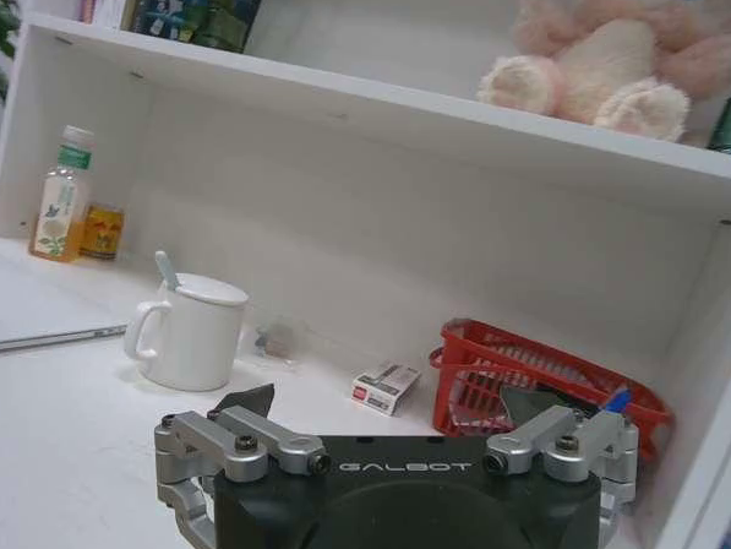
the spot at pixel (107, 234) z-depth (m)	0.80
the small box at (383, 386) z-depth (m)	0.57
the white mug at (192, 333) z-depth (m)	0.45
